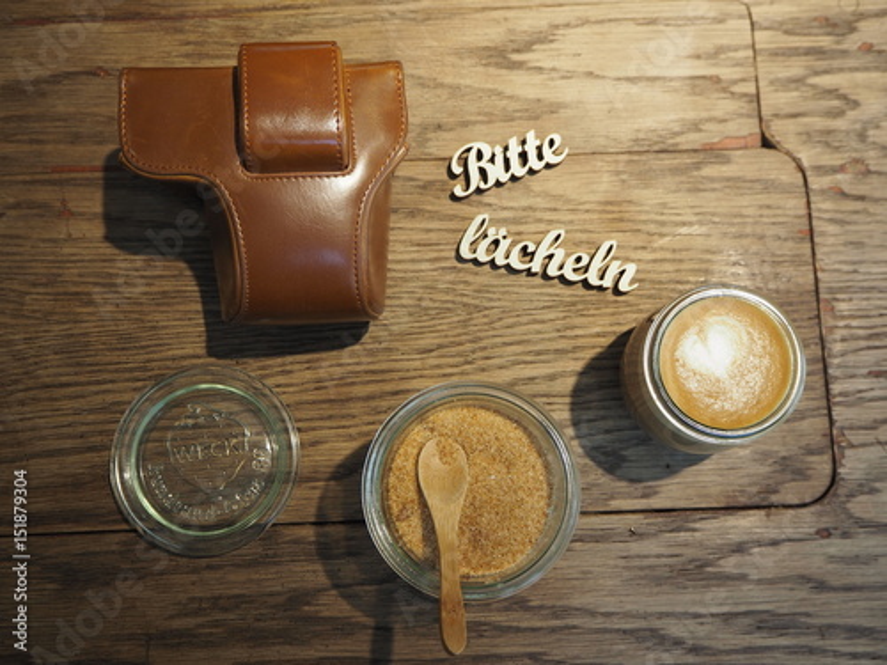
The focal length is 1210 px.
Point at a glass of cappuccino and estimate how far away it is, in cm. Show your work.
Location: (714, 369)
Edge pixels: (625, 398), (799, 343)
Apparent size = √((799 − 625)² + (398 − 343)²) = 182 px
Actual size ≈ 7.9 cm
Depth = focal length × actual size ÷ apparent size = 1210 × 7.9 ÷ 182 = 52.5 cm
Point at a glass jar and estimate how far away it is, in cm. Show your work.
Location: (545, 451)
Edge pixels: (369, 447), (575, 525)
Apparent size = √((575 − 369)² + (525 − 447)²) = 220 px
Actual size ≈ 9.6 cm
Depth = focal length × actual size ÷ apparent size = 1210 × 9.6 ÷ 220 = 52.8 cm
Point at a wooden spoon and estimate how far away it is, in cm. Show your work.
Location: (447, 529)
Edge pixels: (440, 438), (455, 655)
Apparent size = √((455 − 440)² + (655 − 438)²) = 218 px
Actual size ≈ 9.3 cm
Depth = focal length × actual size ÷ apparent size = 1210 × 9.3 ÷ 218 = 51.6 cm
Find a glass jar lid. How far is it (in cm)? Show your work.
Location: (204, 460)
Edge pixels: (139, 531), (270, 389)
Apparent size = √((270 − 139)² + (531 − 389)²) = 193 px
Actual size ≈ 9.0 cm
Depth = focal length × actual size ÷ apparent size = 1210 × 9.0 ÷ 193 = 56.4 cm
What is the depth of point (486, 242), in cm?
56.0
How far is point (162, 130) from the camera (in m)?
0.52
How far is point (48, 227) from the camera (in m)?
0.56
